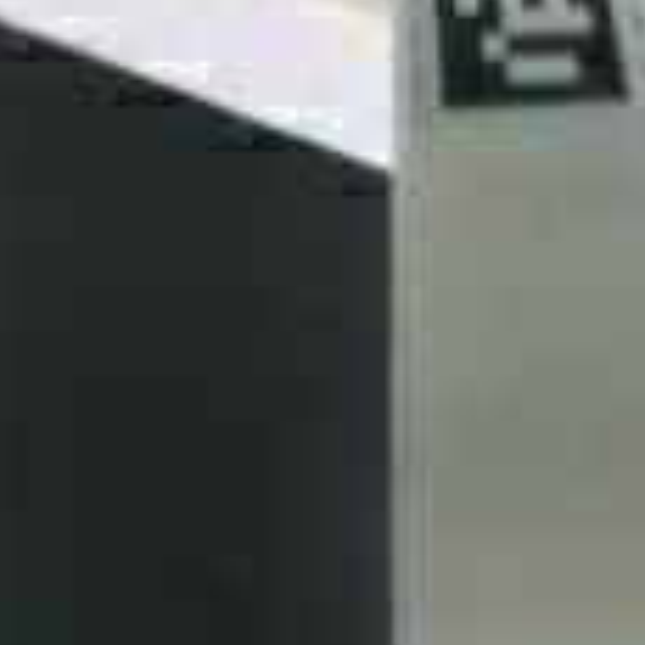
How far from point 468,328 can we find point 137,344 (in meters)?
0.183

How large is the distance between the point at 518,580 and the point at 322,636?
237 mm

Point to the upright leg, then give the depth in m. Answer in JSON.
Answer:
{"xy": [563, 434], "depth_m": 0.072}

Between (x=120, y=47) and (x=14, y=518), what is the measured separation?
13.6 cm

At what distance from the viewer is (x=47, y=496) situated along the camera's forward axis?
10.95 inches

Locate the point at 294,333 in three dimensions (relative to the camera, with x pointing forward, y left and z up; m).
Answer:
(0.245, 0.008, -0.002)

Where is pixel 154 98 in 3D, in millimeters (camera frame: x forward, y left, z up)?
(217, 39, 30)

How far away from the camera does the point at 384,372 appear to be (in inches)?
9.79

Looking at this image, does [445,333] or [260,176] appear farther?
[260,176]

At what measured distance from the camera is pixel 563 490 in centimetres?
7.0

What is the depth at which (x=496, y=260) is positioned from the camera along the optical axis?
3.18 inches

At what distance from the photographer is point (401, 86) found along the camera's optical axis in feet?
0.305

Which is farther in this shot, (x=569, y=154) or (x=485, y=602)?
(x=569, y=154)

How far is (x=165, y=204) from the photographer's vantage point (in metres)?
0.230

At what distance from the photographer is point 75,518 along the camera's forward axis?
282 millimetres

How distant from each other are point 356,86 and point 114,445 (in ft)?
0.404

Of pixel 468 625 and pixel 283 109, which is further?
pixel 283 109

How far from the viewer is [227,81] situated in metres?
0.176
